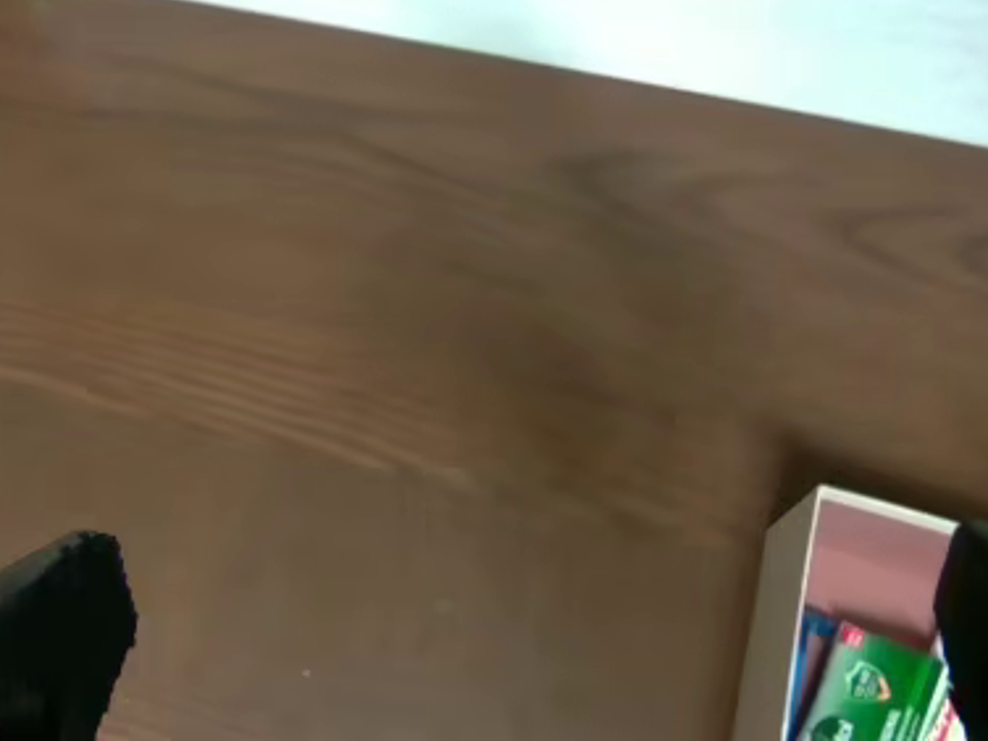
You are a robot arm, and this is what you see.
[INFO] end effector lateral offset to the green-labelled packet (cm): 19 right
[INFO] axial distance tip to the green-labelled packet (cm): 22
